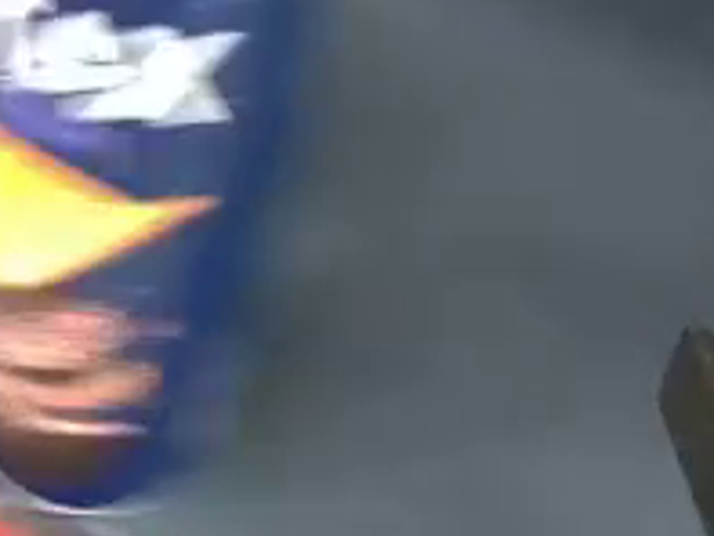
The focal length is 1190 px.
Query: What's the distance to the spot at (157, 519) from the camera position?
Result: 0.258 m
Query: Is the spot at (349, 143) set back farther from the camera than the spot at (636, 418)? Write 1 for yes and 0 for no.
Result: 1
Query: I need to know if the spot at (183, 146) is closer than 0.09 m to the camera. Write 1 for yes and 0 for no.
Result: 0
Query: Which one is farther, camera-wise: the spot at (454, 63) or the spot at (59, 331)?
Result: the spot at (454, 63)
